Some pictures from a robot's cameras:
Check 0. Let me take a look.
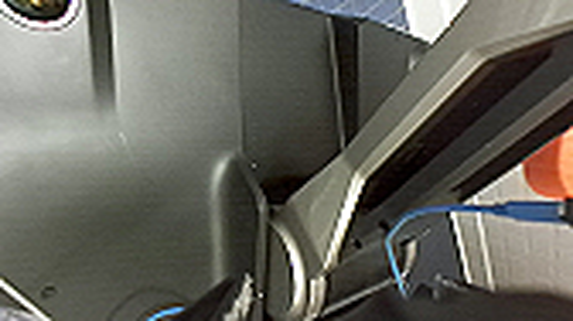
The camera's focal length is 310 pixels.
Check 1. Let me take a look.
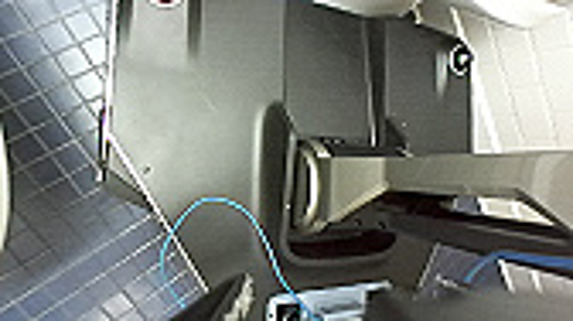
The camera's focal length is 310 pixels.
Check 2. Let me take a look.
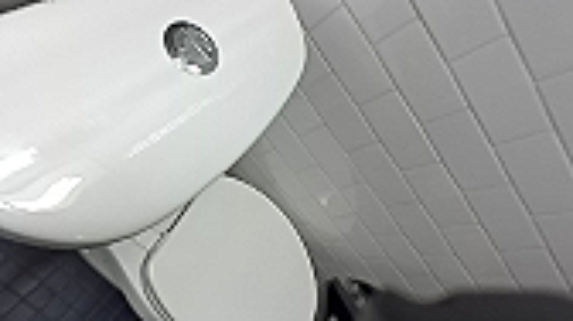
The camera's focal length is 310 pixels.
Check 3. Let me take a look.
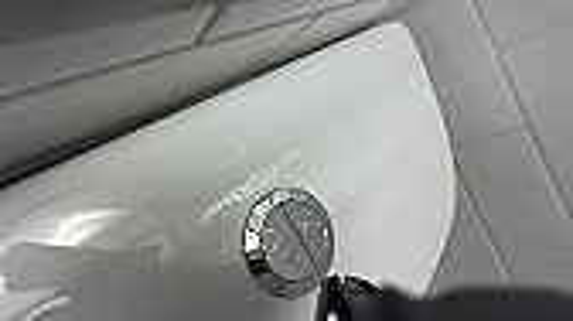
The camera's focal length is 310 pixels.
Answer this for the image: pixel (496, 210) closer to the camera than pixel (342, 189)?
No

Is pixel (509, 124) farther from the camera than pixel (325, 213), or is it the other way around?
Pixel (509, 124)

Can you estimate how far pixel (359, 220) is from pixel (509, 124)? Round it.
21 centimeters

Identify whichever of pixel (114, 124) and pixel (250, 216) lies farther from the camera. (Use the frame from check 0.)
Pixel (250, 216)

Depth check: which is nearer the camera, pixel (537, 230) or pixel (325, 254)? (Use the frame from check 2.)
Pixel (537, 230)

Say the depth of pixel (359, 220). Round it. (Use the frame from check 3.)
19 centimeters

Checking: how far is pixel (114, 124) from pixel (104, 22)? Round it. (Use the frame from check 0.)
8 centimeters

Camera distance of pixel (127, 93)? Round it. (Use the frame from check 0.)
27 centimeters

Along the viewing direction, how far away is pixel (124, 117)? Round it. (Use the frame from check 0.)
27 centimeters

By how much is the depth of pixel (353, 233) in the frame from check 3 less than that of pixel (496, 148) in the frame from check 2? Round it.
29 centimeters

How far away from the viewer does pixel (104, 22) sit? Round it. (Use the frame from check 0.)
25 centimeters

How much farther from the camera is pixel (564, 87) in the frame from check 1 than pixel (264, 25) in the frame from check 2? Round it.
38 centimeters

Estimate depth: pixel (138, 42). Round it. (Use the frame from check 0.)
27 centimeters

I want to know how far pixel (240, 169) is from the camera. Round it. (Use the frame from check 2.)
82 centimeters

